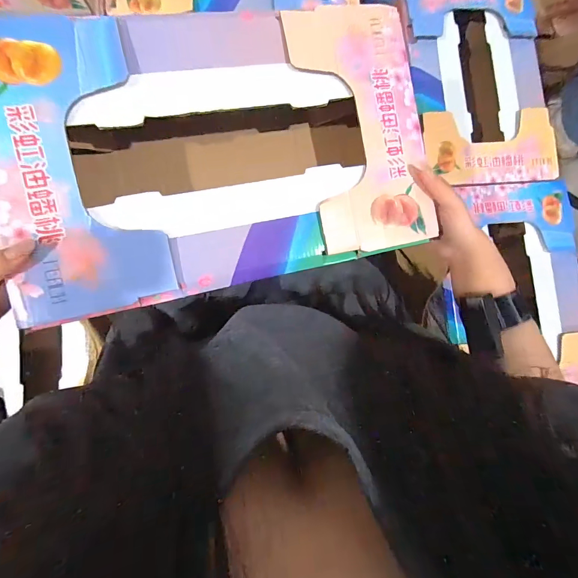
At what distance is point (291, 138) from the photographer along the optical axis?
41.6cm

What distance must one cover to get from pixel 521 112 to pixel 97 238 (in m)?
0.704

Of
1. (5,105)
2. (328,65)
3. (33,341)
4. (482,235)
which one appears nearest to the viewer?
(5,105)

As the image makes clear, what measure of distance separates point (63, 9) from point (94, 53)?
547 mm

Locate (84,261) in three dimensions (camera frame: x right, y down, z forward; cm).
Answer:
(-17.1, -2.6, 31.1)

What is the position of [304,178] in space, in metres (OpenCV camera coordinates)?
(0.017, -0.110, 0.336)

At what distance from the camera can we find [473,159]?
0.568 meters

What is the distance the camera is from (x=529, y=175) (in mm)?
570

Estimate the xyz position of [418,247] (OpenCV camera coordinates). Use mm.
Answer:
(189, -62, 486)

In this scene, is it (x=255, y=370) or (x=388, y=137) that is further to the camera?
(x=388, y=137)

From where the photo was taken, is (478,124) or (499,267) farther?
(478,124)

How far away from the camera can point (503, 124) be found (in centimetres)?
57.6

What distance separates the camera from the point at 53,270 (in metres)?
0.307

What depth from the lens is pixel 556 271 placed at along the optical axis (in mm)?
574

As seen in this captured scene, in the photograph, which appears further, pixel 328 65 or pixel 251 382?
pixel 328 65

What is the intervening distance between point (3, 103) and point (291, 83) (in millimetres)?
239

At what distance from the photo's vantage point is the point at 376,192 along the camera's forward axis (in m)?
0.345

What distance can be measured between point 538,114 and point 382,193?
18.81 inches

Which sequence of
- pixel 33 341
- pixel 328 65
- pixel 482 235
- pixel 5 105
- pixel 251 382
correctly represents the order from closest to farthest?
1. pixel 251 382
2. pixel 5 105
3. pixel 328 65
4. pixel 482 235
5. pixel 33 341

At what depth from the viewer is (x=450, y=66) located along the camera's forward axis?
574 mm

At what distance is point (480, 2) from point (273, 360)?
0.757m

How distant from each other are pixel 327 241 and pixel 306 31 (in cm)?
20.4

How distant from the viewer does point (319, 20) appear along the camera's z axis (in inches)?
12.37
